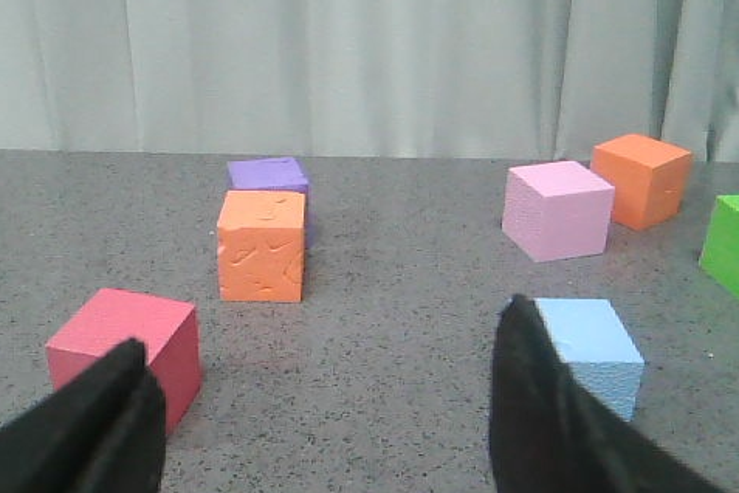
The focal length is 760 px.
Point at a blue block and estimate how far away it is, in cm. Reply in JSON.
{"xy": [587, 334], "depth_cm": 42.4}
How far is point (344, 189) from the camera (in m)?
0.74
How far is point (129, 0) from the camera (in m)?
0.74
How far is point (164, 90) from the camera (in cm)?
78.6
